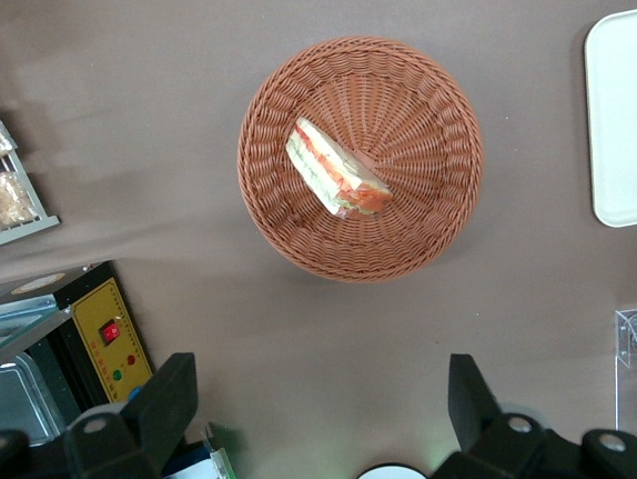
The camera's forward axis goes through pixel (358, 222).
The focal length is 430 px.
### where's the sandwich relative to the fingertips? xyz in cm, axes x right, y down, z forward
[-1.5, -11.1, 30.5]

